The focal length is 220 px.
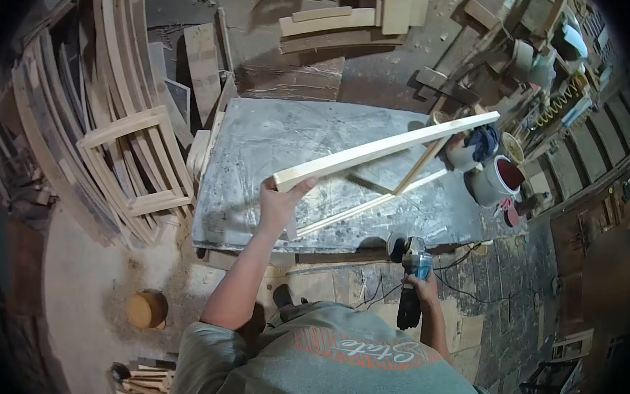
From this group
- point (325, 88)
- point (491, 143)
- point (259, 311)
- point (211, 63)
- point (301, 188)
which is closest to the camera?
point (301, 188)

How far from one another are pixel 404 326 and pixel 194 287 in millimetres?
926

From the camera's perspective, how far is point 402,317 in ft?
1.553

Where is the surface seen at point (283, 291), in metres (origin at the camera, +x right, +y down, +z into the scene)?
(-0.191, 0.567, 1.245)

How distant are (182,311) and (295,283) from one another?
26.86 inches

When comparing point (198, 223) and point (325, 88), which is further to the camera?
point (325, 88)

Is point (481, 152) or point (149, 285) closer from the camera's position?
point (481, 152)

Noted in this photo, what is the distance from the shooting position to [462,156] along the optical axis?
769mm

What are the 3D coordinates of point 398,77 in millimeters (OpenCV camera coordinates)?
(434, -621, 975)

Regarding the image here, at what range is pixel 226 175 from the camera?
2.432ft

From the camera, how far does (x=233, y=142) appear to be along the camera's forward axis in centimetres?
79.5

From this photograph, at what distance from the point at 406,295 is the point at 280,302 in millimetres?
893

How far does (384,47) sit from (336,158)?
2.640 feet

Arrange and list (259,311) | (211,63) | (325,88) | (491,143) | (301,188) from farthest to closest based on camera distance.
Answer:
(259,311) > (325,88) > (211,63) > (491,143) > (301,188)

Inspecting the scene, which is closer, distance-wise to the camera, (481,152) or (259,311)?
(481,152)

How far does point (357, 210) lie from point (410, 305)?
1.172ft

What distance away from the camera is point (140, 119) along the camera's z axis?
1.774 ft

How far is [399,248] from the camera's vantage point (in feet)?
1.862

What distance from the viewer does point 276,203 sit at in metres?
0.347

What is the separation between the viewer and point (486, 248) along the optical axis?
4.595ft

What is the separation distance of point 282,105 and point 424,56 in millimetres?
739

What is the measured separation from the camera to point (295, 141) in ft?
2.695

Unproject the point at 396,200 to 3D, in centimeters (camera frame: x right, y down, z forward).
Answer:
(29.0, 1.2, 75.9)
